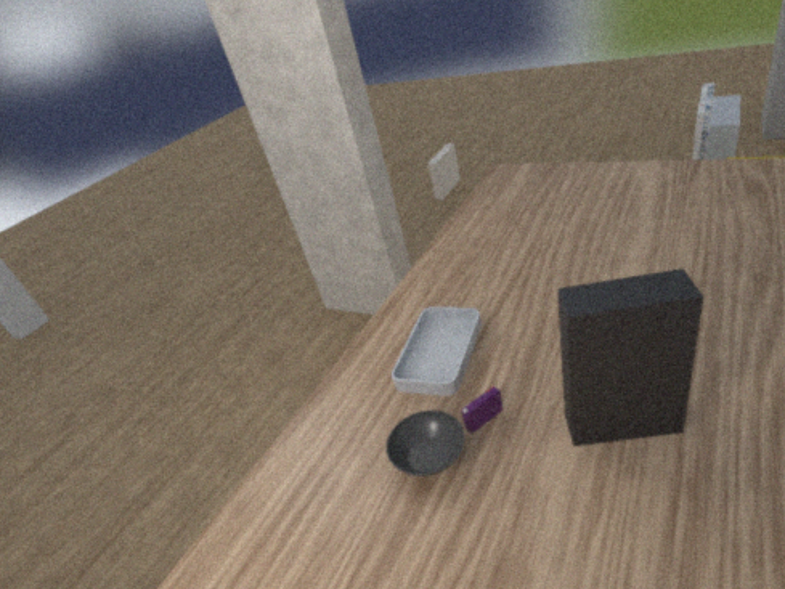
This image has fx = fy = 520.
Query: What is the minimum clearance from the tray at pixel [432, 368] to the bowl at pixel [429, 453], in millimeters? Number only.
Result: 55
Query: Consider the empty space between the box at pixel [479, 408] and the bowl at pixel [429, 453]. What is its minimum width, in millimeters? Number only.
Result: 10
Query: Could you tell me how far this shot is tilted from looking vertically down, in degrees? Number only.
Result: 57
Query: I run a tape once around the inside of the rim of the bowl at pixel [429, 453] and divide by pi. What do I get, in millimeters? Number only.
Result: 100
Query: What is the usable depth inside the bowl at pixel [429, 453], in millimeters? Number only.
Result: 28
